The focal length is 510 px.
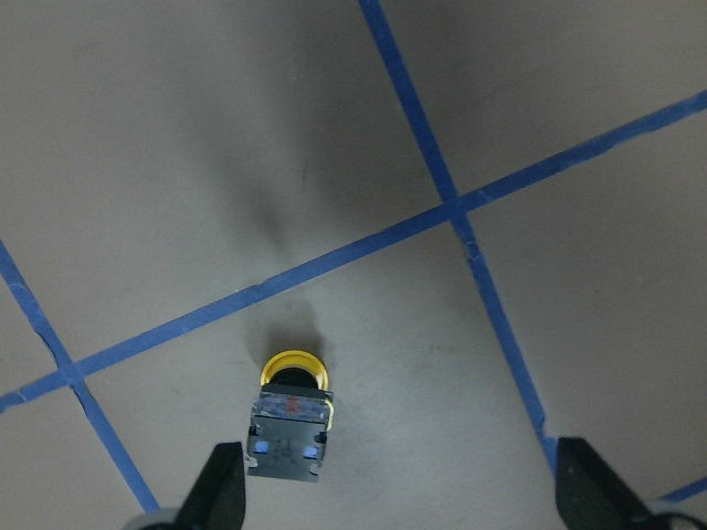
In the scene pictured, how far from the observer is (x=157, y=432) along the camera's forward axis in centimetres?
30.3

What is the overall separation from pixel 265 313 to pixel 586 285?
0.189 meters

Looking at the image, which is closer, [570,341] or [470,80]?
[470,80]

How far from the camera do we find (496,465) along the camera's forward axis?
323 millimetres

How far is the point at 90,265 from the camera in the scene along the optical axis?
0.922ft

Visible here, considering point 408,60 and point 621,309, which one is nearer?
point 408,60

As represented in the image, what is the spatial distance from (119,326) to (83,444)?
7.7 cm

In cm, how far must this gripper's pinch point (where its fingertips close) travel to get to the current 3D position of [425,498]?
19.0

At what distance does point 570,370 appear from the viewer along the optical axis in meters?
0.314

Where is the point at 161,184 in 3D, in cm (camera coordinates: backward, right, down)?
(-27.5, -10.5, -4.4)

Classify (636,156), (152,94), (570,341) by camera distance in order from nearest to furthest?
(152,94), (636,156), (570,341)

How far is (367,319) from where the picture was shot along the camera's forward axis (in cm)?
29.8

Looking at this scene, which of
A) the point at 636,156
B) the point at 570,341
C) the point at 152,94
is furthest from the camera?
the point at 570,341

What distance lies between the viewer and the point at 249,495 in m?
0.316

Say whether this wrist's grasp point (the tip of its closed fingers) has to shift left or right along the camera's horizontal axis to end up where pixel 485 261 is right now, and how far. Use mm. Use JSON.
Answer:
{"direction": "right", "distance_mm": 62}

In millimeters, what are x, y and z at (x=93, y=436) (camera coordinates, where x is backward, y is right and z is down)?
(-301, -155, 100)

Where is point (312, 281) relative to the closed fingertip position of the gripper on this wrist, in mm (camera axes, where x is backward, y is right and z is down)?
(-131, -38, -50)

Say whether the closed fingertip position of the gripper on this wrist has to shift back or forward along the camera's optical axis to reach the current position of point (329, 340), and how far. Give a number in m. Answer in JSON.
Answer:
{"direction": "forward", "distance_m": 0.139}

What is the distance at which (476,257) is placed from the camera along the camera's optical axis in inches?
11.62

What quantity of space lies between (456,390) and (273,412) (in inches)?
4.91

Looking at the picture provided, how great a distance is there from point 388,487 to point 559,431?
113 mm

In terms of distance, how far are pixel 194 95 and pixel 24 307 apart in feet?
0.495

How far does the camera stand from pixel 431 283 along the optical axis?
0.973 ft

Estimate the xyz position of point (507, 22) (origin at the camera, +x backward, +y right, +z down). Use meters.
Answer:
(-0.271, 0.080, -0.130)

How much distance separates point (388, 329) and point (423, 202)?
76 mm

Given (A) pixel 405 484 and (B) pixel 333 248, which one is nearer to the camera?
(B) pixel 333 248

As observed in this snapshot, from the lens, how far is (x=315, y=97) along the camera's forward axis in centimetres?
27.2
